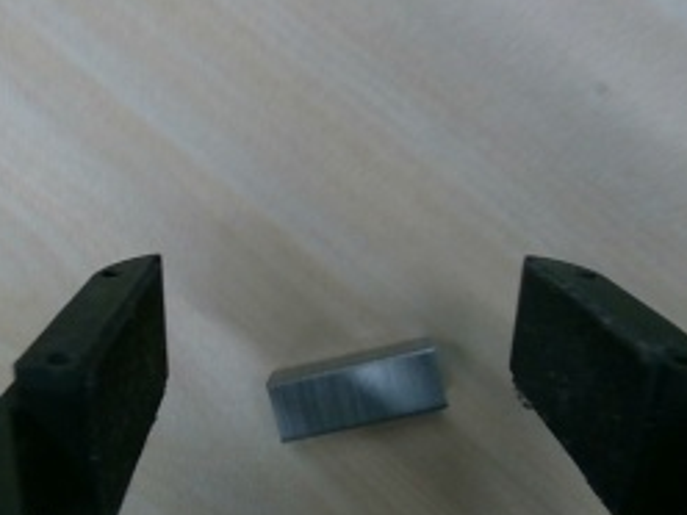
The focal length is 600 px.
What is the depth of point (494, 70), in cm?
12.4
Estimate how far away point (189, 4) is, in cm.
13.1
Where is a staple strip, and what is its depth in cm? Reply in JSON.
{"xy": [358, 386], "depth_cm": 11.9}
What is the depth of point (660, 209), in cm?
12.1
